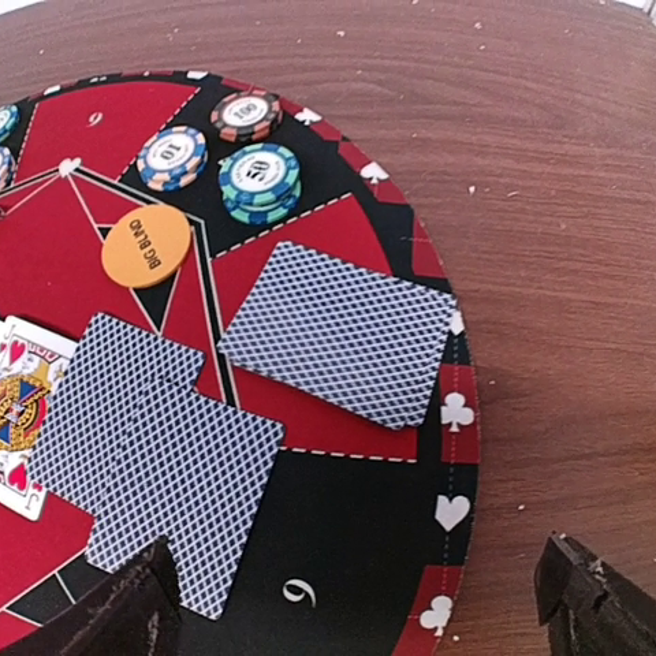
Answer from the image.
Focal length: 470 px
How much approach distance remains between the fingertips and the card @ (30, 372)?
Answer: 94 mm
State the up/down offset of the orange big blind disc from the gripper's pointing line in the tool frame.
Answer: 38 mm up
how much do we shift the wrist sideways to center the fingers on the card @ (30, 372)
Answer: 155 mm to the left
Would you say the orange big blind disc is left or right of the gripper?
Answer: Left
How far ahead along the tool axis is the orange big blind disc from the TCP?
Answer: 147 mm
